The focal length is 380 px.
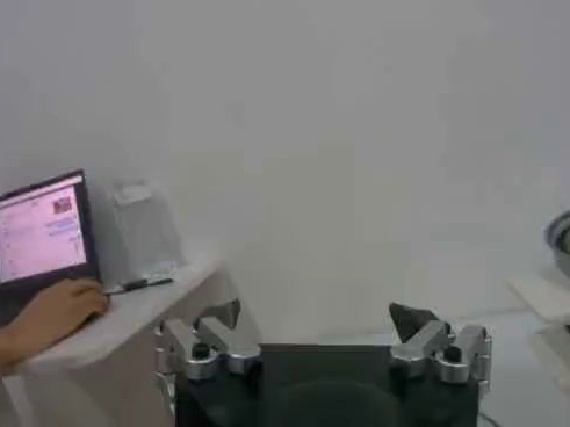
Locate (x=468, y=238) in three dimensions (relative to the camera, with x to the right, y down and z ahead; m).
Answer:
(0.319, 0.043, 0.653)

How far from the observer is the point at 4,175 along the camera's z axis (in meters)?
0.951

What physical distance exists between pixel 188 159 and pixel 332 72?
1.101 ft

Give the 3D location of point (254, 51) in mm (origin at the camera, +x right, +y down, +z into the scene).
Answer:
(-55, -298, 705)

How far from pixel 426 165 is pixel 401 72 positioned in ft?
0.531

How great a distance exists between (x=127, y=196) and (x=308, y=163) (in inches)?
14.53

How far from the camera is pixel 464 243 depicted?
656 mm

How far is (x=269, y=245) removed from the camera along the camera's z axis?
77.2cm

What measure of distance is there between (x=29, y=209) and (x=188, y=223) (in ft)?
1.280

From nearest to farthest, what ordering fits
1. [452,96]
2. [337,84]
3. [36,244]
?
[452,96] → [337,84] → [36,244]

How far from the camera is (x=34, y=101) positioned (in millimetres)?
883

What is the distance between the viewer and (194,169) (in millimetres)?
792

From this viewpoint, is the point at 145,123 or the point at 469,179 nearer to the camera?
the point at 469,179

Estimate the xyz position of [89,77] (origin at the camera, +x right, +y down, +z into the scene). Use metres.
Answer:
(-0.415, -0.291, 0.826)

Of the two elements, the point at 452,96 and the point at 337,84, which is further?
the point at 337,84

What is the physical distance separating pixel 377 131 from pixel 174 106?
40.8 cm

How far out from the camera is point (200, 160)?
2.574ft

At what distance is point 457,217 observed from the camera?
0.651 metres

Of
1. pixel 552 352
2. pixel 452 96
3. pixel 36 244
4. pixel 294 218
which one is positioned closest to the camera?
pixel 552 352

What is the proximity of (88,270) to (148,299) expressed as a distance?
259mm

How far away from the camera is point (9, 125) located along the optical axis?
91.7 cm

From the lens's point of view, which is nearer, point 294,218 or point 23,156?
point 294,218

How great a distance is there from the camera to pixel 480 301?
666 millimetres
